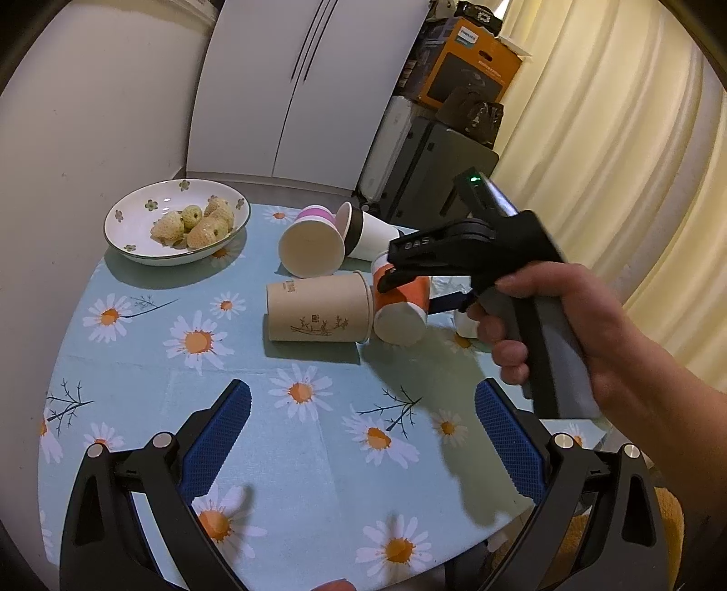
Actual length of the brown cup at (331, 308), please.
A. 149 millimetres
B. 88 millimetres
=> B. 88 millimetres
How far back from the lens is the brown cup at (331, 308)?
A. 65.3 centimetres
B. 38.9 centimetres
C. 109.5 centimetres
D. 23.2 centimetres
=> D. 23.2 centimetres
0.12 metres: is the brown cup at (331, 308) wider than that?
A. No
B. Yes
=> A. No
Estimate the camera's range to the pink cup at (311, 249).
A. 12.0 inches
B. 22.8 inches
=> A. 12.0 inches
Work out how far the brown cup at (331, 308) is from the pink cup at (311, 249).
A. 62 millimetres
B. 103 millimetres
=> B. 103 millimetres
